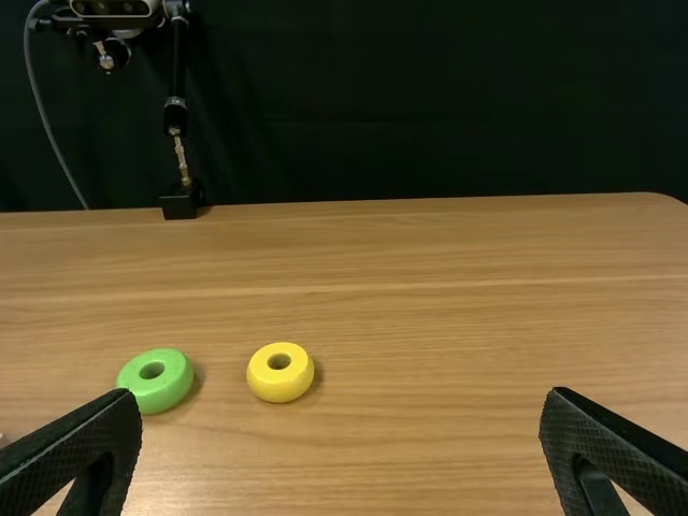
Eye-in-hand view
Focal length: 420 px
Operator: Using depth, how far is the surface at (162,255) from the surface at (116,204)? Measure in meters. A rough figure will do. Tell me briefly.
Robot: Straight-line distance, the surface at (162,255) to the surface at (116,204): 0.32 meters.
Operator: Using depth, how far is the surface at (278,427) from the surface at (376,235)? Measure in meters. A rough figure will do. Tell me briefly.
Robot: Straight-line distance, the surface at (278,427) to the surface at (376,235): 0.29 meters.
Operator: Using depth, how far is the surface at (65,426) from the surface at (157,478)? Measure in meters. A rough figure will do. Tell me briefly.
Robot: Straight-line distance, the surface at (65,426) to the surface at (157,478): 0.22 meters.
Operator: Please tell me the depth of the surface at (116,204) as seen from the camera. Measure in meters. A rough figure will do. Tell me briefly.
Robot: The estimated depth of the surface at (116,204) from the camera is 0.75 meters.
